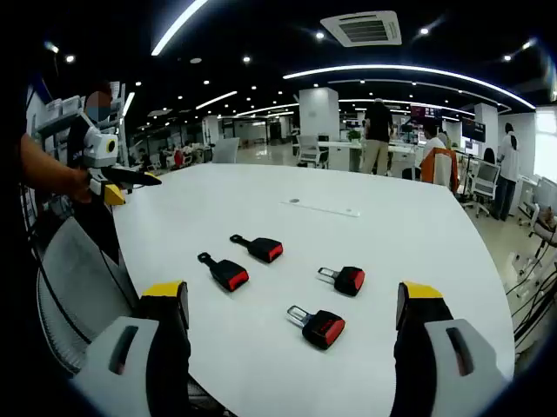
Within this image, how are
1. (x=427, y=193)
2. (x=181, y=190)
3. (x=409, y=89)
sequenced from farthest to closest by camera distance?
(x=409, y=89)
(x=181, y=190)
(x=427, y=193)

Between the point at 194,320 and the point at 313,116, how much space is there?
538.7cm

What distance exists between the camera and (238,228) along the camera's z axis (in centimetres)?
53.6

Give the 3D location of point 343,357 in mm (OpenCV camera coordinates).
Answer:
(79, 209, 177)

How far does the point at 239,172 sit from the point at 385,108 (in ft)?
8.172

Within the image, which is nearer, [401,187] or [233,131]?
[401,187]

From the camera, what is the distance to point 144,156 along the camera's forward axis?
4.962 metres

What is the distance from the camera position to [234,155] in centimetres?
175.1

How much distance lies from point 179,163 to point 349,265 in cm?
612.7

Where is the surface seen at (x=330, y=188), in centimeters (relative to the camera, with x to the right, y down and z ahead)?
(21.1, -7.8, 84.3)

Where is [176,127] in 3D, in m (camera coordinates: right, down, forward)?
(-4.181, -2.985, 5.762)

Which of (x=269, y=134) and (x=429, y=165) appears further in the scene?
(x=269, y=134)

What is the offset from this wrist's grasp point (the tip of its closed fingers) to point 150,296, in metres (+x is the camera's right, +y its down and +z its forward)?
(-0.075, -0.013, -0.057)

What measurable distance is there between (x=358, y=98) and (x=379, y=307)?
6.716m

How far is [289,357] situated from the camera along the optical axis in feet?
0.615

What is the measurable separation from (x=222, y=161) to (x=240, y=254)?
63.79 inches

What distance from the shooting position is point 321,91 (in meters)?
4.400

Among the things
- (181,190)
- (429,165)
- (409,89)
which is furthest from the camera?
(409,89)

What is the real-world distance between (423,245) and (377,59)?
4.256 m

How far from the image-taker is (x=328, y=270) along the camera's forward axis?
34.3 centimetres

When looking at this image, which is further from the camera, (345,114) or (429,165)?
(345,114)

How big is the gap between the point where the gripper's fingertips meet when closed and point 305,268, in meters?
0.250

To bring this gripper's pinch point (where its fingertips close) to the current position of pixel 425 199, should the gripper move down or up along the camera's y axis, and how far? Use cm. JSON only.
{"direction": "up", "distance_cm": 8.6}

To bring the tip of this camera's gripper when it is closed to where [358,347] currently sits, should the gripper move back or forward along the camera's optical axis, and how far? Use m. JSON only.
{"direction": "forward", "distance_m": 0.061}

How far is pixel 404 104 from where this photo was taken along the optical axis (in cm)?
465.6

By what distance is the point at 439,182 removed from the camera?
171.9 cm

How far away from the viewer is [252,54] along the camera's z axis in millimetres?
2932
